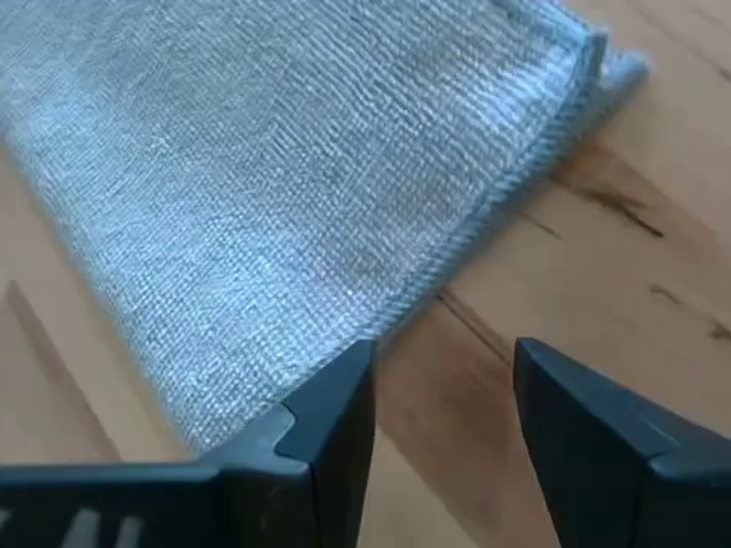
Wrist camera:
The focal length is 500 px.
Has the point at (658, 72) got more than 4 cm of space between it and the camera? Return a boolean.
true

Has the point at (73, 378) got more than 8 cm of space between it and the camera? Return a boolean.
true

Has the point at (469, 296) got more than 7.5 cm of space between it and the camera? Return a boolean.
true

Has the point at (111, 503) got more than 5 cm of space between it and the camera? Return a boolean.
false

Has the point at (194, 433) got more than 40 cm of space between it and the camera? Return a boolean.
false

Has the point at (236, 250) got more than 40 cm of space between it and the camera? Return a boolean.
false

